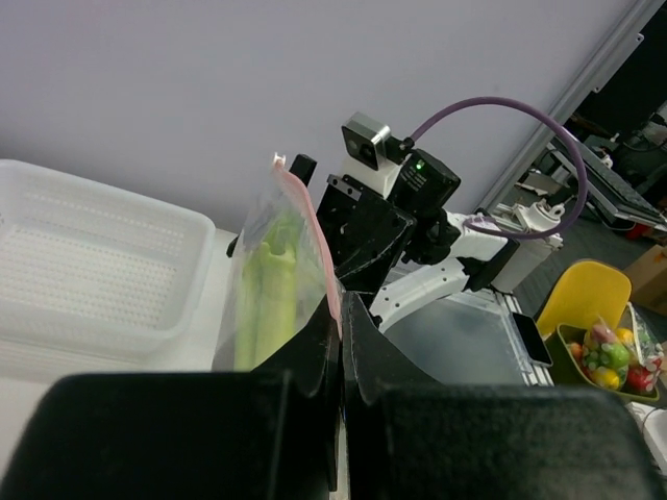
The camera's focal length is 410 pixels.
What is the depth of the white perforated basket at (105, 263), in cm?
64.5
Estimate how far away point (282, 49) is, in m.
0.681
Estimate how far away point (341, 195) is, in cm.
40.2
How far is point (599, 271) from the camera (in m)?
1.561
